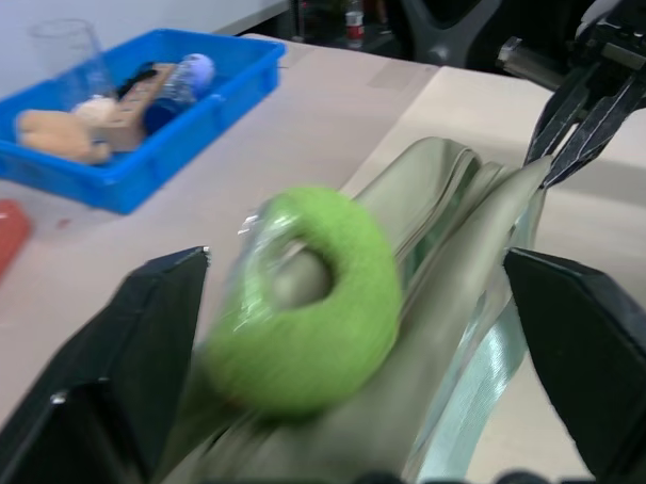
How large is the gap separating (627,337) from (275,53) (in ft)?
1.971

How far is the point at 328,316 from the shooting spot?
0.107 meters

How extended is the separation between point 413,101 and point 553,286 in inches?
21.94

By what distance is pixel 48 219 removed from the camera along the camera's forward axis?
16.91 inches

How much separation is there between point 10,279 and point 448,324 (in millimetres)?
404

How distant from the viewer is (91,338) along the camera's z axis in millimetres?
64

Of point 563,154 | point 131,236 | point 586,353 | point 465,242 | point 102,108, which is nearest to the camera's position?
point 586,353

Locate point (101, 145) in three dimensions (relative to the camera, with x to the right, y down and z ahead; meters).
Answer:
(-0.255, -0.111, 0.478)

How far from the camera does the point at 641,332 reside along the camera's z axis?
6.5 cm

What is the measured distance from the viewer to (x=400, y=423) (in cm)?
10.2

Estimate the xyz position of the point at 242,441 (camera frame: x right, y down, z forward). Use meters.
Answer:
(-0.020, 0.049, 0.102)

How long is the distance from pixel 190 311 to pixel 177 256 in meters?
0.012

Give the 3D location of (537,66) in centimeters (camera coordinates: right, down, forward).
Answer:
(12.7, -10.4, 24.6)

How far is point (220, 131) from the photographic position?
0.527 metres

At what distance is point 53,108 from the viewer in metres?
0.536

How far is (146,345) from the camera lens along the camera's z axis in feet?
0.221

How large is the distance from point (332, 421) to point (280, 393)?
0.57 inches

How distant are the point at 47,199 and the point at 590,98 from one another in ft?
1.627

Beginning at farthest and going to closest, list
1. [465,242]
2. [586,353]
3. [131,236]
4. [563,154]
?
[131,236] → [563,154] → [465,242] → [586,353]

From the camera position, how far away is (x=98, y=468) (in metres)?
0.061

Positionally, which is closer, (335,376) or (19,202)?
(335,376)

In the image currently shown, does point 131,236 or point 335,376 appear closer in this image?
point 335,376

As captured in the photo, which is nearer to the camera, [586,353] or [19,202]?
[586,353]
